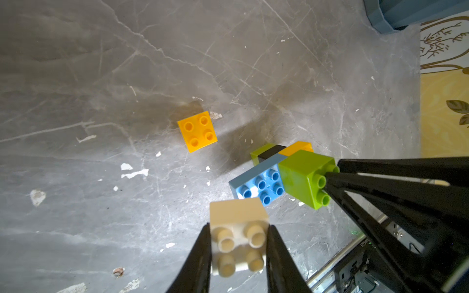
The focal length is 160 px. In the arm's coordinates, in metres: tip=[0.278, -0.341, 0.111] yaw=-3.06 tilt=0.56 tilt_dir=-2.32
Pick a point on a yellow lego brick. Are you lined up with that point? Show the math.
Yellow lego brick: at (196, 126)
Where the gripper would land: (235, 235)
Error right in the picture ≈ -0.004 m
Error up in the picture ≈ 0.059 m
Picture right, in the arm's axes = (cos(yaw), sin(yaw)) = (cos(-3.06), sin(-3.06)) = (-0.997, -0.082)
Picture up, in the arm's axes = (-sin(yaw), cos(yaw)) = (0.082, -0.997)
Move = error right × picture right + error up × picture up = -0.004 × (-0.997, -0.082) + 0.059 × (0.082, -0.997) = (0.009, -0.058) m
Target = tip + move = (0.278, -0.341) + (0.009, -0.058) = (0.287, -0.399) m
Distance to move = √(0.009² + (-0.058)²) = 0.059 m
Lined up (within 0.02 m)? 0.059 ≥ 0.02, so no
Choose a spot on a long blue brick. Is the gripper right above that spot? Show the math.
Long blue brick: at (261, 176)
Where the gripper would land: (235, 235)
Error right in the picture ≈ 0.049 m
Error up in the picture ≈ 0.014 m
Picture right, in the arm's axes = (cos(yaw), sin(yaw)) = (cos(-3.06), sin(-3.06)) = (-0.997, -0.082)
Picture up, in the arm's axes = (-sin(yaw), cos(yaw)) = (0.082, -0.997)
Move = error right × picture right + error up × picture up = 0.049 × (-0.997, -0.082) + 0.014 × (0.082, -0.997) = (-0.048, -0.018) m
Target = tip + move = (0.278, -0.341) + (-0.048, -0.018) = (0.230, -0.359) m
Distance to move = √((-0.048)² + (-0.018)²) = 0.051 m
Lined up (within 0.02 m)? 0.051 ≥ 0.02, so no
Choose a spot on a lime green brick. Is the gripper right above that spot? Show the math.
Lime green brick: at (303, 168)
Where the gripper would land: (235, 235)
Error right in the picture ≈ 0.069 m
Error up in the picture ≈ 0.026 m
Picture right, in the arm's axes = (cos(yaw), sin(yaw)) = (cos(-3.06), sin(-3.06)) = (-0.997, -0.082)
Picture up, in the arm's axes = (-sin(yaw), cos(yaw)) = (0.082, -0.997)
Move = error right × picture right + error up × picture up = 0.069 × (-0.997, -0.082) + 0.026 × (0.082, -0.997) = (-0.067, -0.032) m
Target = tip + move = (0.278, -0.341) + (-0.067, -0.032) = (0.211, -0.373) m
Distance to move = √((-0.067)² + (-0.032)²) = 0.074 m
Lined up (within 0.02 m)? 0.074 ≥ 0.02, so no
